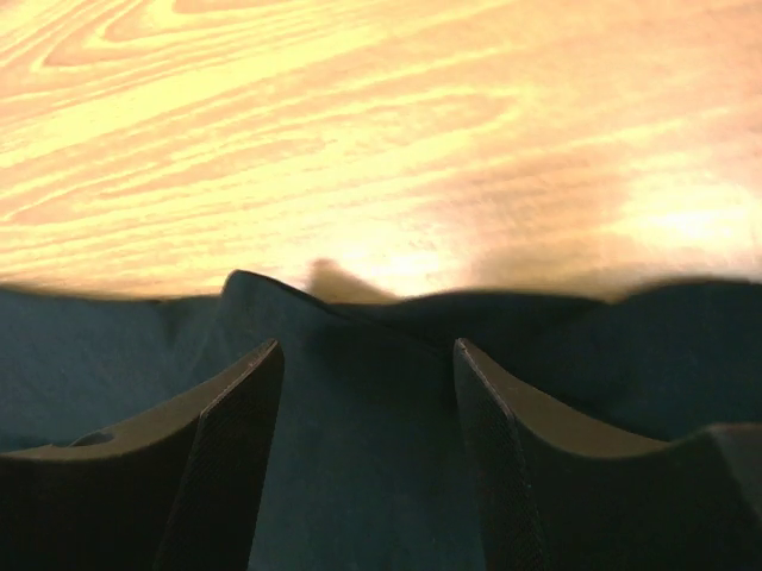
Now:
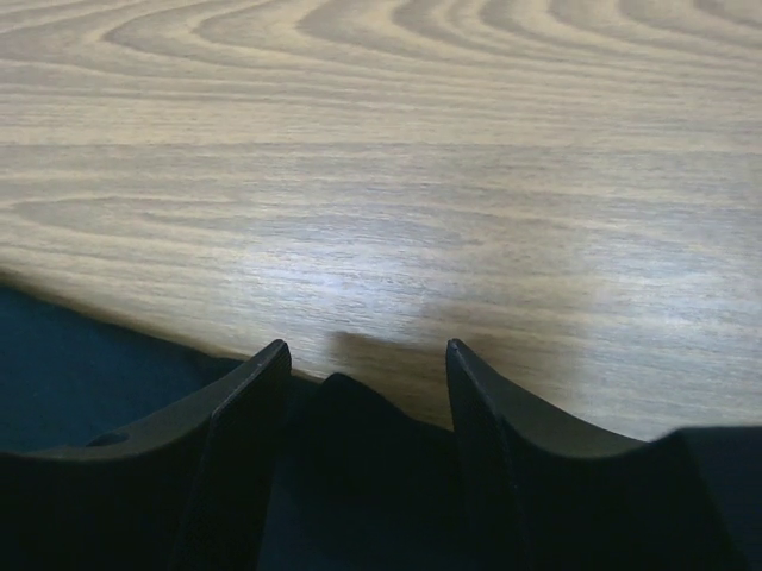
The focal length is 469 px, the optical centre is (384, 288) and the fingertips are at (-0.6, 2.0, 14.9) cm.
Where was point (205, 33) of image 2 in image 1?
[110, 37]
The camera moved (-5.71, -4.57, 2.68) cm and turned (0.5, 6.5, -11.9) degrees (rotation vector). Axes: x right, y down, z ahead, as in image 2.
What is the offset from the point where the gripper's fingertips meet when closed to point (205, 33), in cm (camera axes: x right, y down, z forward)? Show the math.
Match in image 1: (110, 37)
Lens distortion: small
Corrected for the turn = (110, 37) rotated by (-0.5, -6.5, 11.9) degrees = (99, -35)
Shift in x = 99 − 205 = -106 px
Pixels from centre = 99 − 384 = -285 px
Depth = (focal length × move right − pixels from centre × move ahead) ÷ shift = (469 × (-5.71) − (-285) × 2.68) ÷ (-106) = (-2677.99 − (-763.8)) ÷ (-106) = -1914.19 ÷ (-106) = 18.1 cm
Right of the camera ≈ -7.0 cm
Down from the camera ≈ -10.0 cm
Offset = (right, down, depth) − fingertips = (-7.0, -10.0, 18.1) − (-0.6, 2.0, 14.9) = (-6.4, -12.0, 3.2) cm
Between the fingers? no
